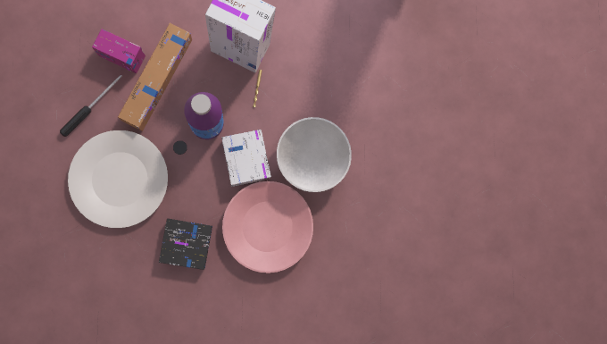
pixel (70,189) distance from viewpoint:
926 millimeters
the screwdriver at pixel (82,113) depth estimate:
941 millimeters
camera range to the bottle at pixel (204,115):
846 millimeters
